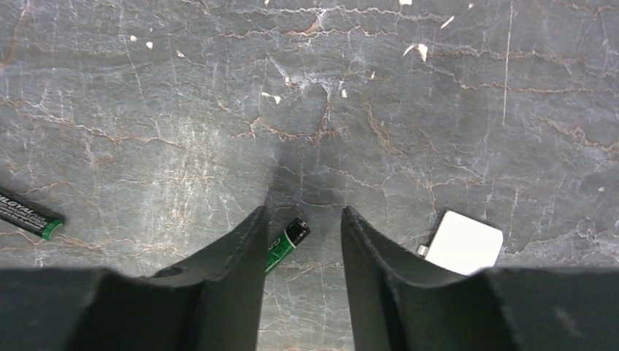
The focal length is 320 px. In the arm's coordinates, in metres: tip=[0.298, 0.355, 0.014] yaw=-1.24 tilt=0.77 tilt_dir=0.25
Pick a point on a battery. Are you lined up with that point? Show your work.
Battery: pixel (24, 215)
Going straight down, the gripper lands at: (303, 209)
Error right in the picture ≈ -0.130 m
Error up in the picture ≈ 0.000 m
Picture right, in the arm's axes = (cos(yaw), sin(yaw)) = (cos(-1.24), sin(-1.24)) = (0.325, -0.946)
Picture up, in the arm's axes = (-sin(yaw), cos(yaw)) = (0.946, 0.325)
Move = error right · picture right + error up · picture up = -0.130 · (0.325, -0.946) + 0.000 · (0.946, 0.325) = (-0.042, 0.123) m
Target = tip + move = (0.298, 0.355) + (-0.042, 0.123) = (0.256, 0.478) m
Distance to move = √((-0.042)² + 0.123²) = 0.130 m
Lined up (within 0.02 m)? 0.130 ≥ 0.02, so no
